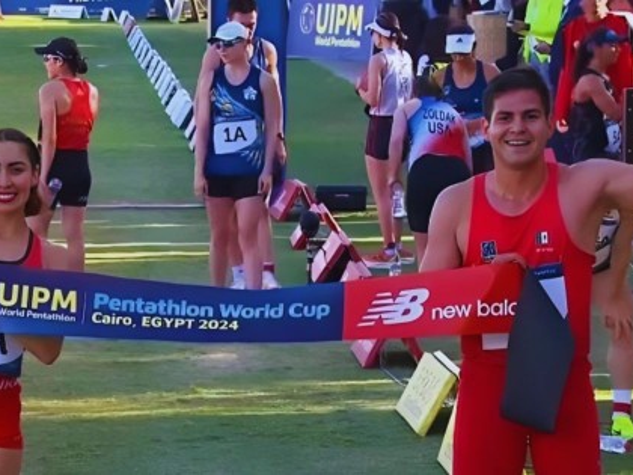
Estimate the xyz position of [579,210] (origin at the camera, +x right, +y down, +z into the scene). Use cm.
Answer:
(81, -8, 500)

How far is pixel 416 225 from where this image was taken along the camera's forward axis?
11195 mm

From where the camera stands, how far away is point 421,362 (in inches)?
343

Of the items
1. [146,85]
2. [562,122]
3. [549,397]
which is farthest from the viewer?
[146,85]

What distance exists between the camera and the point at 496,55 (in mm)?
19351

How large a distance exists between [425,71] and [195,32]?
1247 inches

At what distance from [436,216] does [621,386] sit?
10.5 ft

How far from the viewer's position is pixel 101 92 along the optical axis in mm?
27636

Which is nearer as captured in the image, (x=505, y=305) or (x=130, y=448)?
(x=505, y=305)

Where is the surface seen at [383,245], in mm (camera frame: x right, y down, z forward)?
(577, 65, 13983)

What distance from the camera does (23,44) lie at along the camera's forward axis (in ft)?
124

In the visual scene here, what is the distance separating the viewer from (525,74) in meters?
5.09

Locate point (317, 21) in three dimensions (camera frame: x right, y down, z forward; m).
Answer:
(0.01, -1.92, 14.46)

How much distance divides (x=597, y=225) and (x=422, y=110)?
19.6 feet

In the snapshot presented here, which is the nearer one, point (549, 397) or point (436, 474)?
point (549, 397)

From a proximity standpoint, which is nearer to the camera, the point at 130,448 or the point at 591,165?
the point at 591,165

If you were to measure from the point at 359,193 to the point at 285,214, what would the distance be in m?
1.11

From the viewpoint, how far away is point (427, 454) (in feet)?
26.2

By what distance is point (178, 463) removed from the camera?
7845 mm

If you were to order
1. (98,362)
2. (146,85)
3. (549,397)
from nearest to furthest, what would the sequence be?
(549,397), (98,362), (146,85)

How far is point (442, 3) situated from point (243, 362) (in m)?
13.9

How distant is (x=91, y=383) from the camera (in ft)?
31.0

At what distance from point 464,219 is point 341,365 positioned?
4904 mm
